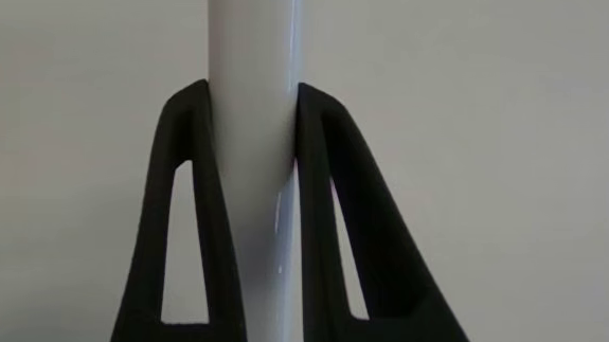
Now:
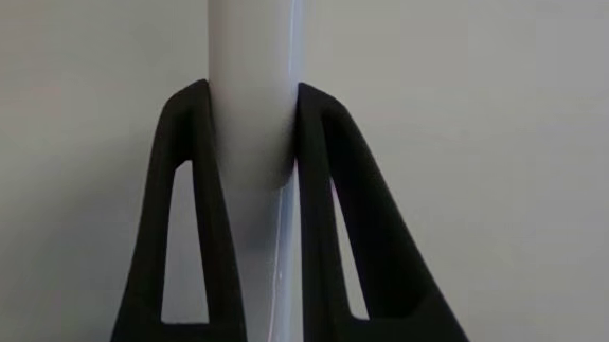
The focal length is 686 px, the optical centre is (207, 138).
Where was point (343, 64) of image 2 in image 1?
hidden
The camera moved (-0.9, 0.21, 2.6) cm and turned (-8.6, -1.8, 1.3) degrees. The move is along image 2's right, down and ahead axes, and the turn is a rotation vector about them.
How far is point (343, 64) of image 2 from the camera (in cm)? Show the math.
In image 1: hidden, so can't triangulate
Depth ≈ 17.0 cm
